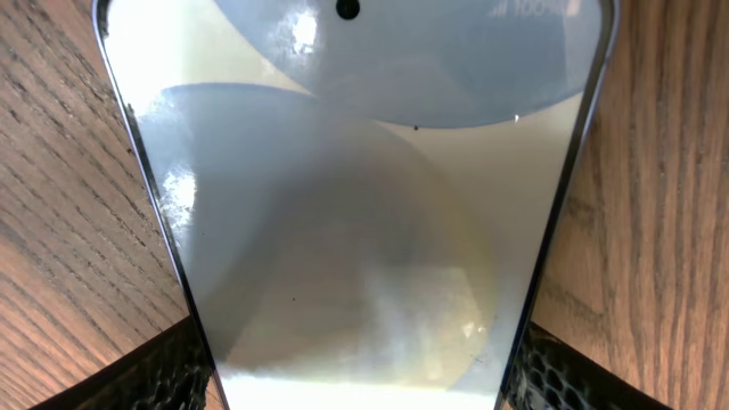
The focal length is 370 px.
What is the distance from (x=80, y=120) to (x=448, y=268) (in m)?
0.077

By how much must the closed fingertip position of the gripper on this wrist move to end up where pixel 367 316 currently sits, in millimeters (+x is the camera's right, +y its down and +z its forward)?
(1, -10, -14)

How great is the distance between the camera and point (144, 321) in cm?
9.7

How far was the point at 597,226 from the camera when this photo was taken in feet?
0.263

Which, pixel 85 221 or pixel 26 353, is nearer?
pixel 85 221

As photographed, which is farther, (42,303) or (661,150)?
(42,303)

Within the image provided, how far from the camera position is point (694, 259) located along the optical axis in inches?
3.31

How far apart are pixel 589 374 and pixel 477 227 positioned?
3.2 centimetres

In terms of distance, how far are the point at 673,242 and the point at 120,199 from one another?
0.122 meters

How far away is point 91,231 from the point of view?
8.3 centimetres

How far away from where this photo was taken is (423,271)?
2.96 inches

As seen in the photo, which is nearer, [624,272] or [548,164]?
[548,164]

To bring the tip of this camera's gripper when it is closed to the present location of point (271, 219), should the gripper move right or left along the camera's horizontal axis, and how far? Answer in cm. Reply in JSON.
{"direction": "left", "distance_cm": 1.7}

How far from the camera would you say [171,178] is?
0.218 ft

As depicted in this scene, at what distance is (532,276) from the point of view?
0.078 meters

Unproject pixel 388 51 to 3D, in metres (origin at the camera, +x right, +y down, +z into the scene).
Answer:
(0.003, -0.023, 0.055)

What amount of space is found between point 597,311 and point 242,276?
8.6 cm

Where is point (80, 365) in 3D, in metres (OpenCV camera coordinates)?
(-0.083, 0.046, 0.106)

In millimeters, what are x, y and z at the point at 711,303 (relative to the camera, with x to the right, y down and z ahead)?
(86, 24, 91)

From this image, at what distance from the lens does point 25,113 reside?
0.070 metres

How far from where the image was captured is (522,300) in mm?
81

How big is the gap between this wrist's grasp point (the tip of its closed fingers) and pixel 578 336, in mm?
57

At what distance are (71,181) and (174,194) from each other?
0.028 metres
